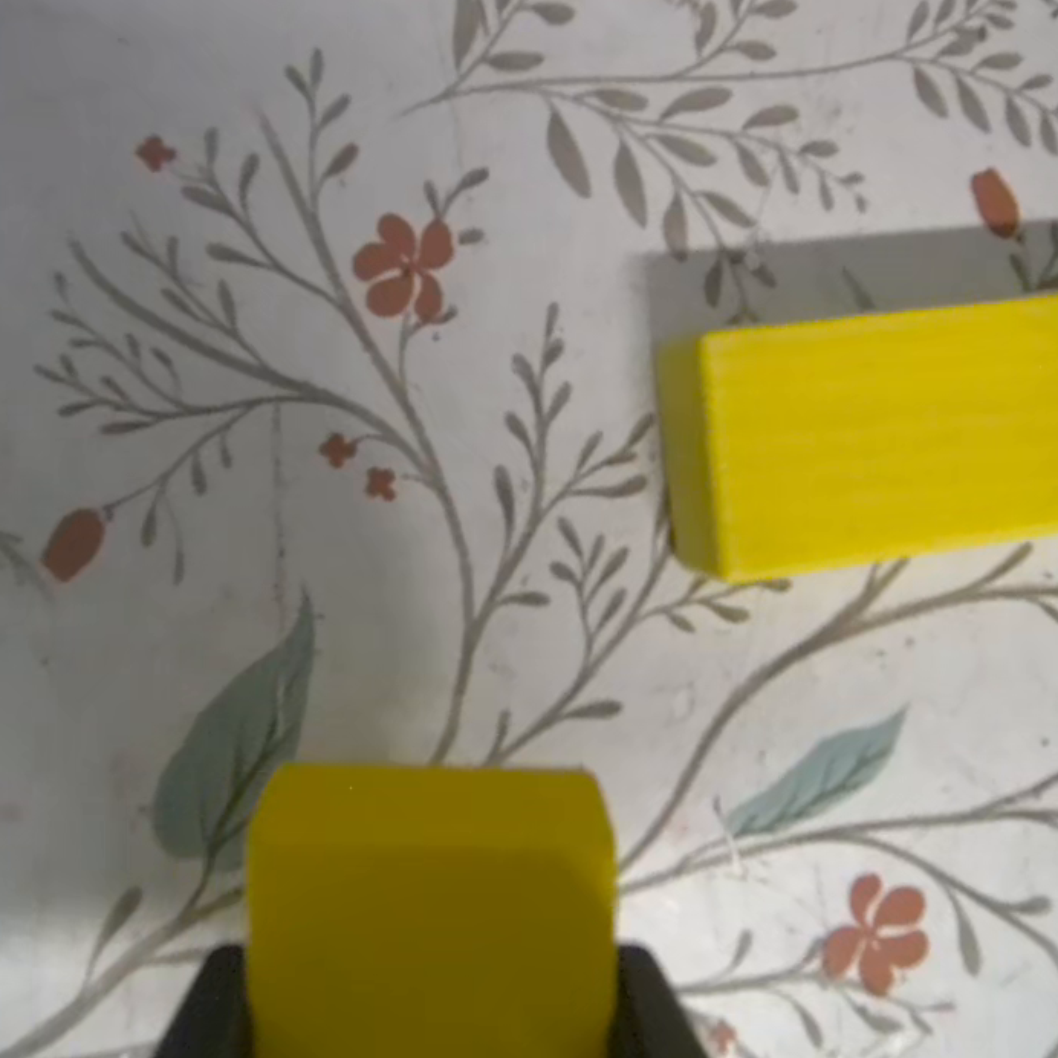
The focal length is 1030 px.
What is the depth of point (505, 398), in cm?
13.1
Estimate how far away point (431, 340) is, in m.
0.130
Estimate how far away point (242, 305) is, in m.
0.125
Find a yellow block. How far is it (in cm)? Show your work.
Pixel: (428, 879)
Endpoints: (254, 1050), (606, 1050)
Size in pixels = 606 - 254 = 352 px
True size: about 2.7 cm
Distance from the camera = focal length * true size / size in pixels = 1030 * 2.7 / 352 = 7.9 cm
